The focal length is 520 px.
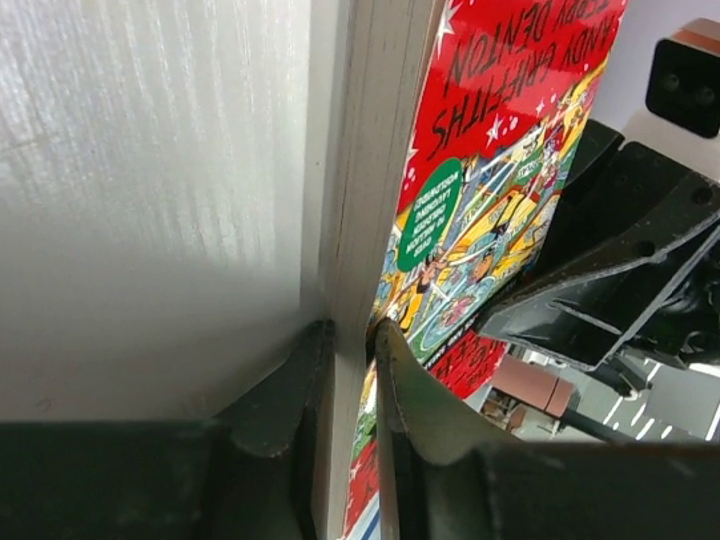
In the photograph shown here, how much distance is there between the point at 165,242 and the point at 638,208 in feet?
0.799

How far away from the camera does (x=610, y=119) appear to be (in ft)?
2.346

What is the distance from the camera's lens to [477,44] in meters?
0.112

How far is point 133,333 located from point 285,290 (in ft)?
0.138

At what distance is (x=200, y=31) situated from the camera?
0.222ft

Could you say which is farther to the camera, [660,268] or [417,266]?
[660,268]

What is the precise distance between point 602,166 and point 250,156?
0.754ft

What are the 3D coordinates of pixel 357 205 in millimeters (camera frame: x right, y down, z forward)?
(-1, -15, 119)

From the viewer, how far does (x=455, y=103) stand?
0.116 meters

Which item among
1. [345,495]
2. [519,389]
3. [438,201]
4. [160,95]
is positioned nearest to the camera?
[160,95]

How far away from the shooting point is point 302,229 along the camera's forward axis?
11.1 centimetres

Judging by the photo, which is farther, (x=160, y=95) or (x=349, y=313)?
(x=349, y=313)

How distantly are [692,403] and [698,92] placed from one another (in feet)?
3.529

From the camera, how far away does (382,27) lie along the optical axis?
0.096 m

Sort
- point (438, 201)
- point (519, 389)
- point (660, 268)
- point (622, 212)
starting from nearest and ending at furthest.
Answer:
point (438, 201) → point (660, 268) → point (622, 212) → point (519, 389)

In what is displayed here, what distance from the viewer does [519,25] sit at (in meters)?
0.125

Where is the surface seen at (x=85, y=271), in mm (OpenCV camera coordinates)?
(-35, 0, 65)

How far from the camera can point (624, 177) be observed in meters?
0.261

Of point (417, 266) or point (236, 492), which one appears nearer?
point (236, 492)

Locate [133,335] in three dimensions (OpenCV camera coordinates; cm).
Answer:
(-3.4, 1.0, 7.8)

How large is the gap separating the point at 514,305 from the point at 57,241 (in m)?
0.183

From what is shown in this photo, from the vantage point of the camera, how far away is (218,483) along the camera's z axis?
4.0 cm

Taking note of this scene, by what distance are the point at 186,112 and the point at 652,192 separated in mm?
245
